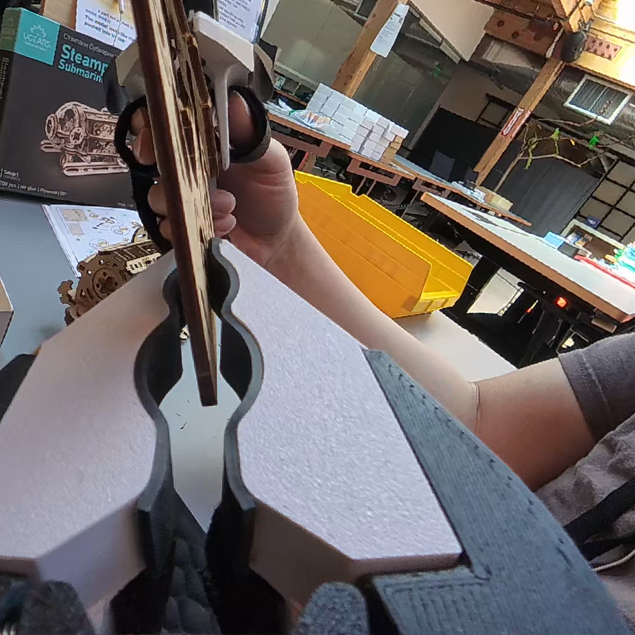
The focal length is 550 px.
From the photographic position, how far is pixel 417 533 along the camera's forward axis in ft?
0.234

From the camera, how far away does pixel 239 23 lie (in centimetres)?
75.2

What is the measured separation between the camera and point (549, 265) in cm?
199.9

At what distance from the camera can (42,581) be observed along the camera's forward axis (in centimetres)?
5.9

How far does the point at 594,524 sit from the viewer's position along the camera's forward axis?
0.346 meters

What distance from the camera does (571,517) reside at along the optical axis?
1.206ft

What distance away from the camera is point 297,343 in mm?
99

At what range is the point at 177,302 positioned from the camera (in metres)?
0.107
